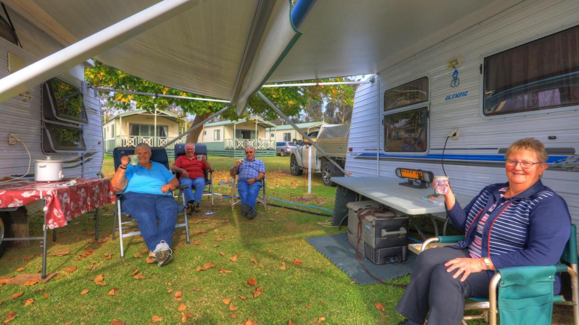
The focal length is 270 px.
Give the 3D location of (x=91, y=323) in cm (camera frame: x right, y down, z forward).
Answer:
(-144, 118, 196)

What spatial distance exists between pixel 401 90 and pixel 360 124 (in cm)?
128

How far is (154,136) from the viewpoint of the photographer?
53.9 ft

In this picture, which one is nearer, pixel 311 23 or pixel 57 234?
pixel 311 23

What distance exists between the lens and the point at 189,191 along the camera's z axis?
15.3ft

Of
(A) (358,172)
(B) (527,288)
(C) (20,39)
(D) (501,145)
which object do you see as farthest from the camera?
(A) (358,172)

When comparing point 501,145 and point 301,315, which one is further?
point 501,145

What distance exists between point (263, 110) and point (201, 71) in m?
5.68

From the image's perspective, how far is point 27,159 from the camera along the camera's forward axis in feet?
10.2

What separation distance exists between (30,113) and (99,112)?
1968mm

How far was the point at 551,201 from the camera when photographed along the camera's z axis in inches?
58.6

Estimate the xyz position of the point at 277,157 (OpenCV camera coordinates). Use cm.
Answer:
(-93, -37, 2092)

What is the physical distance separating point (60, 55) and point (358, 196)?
11.8 feet

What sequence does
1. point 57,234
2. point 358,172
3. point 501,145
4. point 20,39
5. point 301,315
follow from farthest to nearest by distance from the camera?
1. point 358,172
2. point 57,234
3. point 20,39
4. point 501,145
5. point 301,315

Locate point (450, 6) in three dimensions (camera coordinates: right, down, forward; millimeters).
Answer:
(1528, -1481, 2553)

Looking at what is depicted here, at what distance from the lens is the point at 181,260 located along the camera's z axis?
2947 millimetres

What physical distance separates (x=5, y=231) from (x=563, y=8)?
5.55m

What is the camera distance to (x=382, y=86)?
14.5 ft

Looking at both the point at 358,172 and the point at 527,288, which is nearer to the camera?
the point at 527,288

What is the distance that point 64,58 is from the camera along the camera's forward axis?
4.05 feet

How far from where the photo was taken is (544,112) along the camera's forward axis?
2170 mm

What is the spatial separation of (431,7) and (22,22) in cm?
438

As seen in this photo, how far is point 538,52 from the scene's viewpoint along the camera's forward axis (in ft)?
7.28
